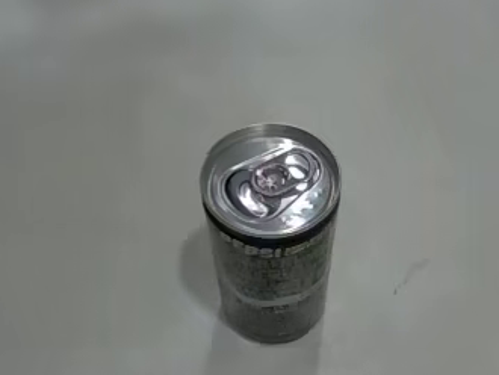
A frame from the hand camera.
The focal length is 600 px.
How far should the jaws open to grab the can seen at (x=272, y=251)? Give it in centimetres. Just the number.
4.7

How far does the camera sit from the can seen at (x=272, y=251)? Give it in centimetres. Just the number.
21.1

